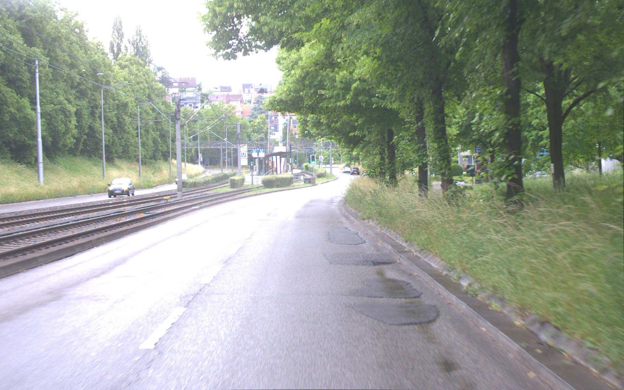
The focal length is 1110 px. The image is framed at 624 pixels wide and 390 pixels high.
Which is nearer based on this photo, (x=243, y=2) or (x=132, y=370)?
(x=132, y=370)

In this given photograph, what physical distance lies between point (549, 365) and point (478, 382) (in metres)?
0.58

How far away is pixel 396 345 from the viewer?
10.1 m

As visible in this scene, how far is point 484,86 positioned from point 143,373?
1271 centimetres

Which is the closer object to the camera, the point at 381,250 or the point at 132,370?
the point at 132,370

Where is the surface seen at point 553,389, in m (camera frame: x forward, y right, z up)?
(8.04, 1.76, -1.43)

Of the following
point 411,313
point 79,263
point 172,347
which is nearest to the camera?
point 172,347

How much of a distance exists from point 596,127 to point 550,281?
42.0 metres

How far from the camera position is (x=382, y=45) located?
76.6 feet

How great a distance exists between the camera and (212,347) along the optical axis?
32.8ft

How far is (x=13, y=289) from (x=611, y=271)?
9647 mm

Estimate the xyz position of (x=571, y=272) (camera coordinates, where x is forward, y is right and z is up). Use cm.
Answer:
(1014, 238, -74)

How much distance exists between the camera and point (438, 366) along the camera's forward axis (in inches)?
367

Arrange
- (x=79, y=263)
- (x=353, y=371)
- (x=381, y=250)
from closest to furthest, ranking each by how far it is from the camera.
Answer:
(x=353, y=371)
(x=79, y=263)
(x=381, y=250)

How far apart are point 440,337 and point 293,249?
1259 centimetres

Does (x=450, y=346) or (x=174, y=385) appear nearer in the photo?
(x=174, y=385)

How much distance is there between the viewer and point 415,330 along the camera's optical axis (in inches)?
451

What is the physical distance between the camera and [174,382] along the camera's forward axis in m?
8.23

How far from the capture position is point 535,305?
35.1 feet

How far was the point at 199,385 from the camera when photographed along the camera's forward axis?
320 inches

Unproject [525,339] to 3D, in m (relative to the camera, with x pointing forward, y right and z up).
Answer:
(9.87, 1.91, -1.31)

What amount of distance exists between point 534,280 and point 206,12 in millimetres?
14813

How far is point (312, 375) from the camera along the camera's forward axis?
8.66 meters
